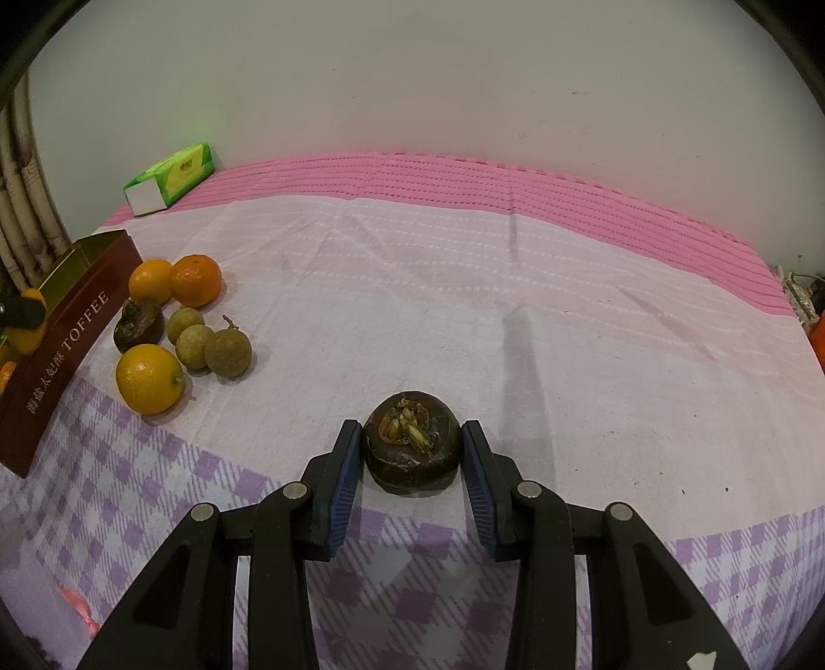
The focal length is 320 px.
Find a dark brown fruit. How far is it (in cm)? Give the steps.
Pixel: (411, 433)
Edges: (364, 446), (460, 436)
Size in pixels = √((460 - 364)² + (446 - 436)²) = 97 px
True size ≈ 3.4 cm
Depth = focal length × true size / size in pixels = 320 × 3.4 / 97 = 11.2 cm
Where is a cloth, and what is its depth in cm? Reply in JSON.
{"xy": [620, 347], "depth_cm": 16.1}
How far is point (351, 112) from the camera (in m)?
0.327
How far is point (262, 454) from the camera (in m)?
0.122
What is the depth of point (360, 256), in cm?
21.3
